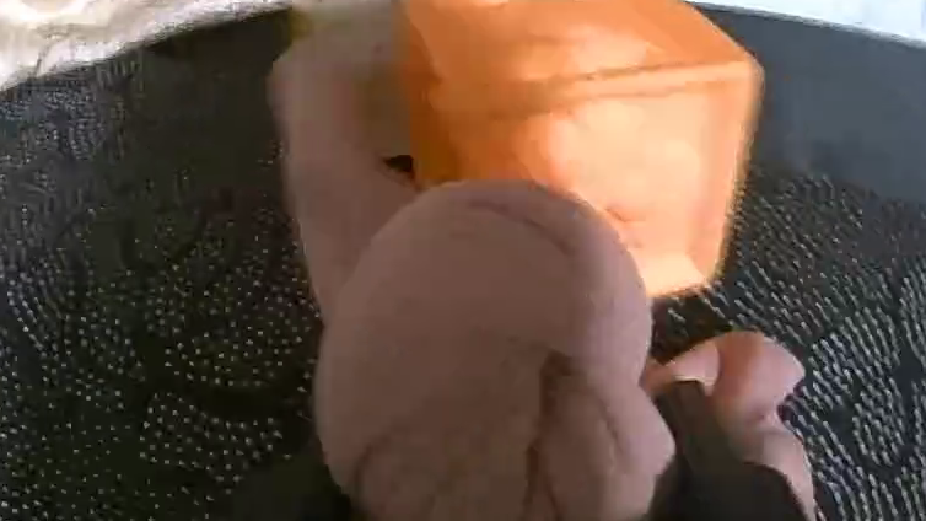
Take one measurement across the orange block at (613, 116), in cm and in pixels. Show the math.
Physical span ≈ 7.1 cm
Endpoints: (402, 16), (740, 177)
Span in pixels = √((740 − 402)² + (177 − 16)²) = 374 px
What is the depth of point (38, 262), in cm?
15.9
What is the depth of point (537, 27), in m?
0.138
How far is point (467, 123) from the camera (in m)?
0.117
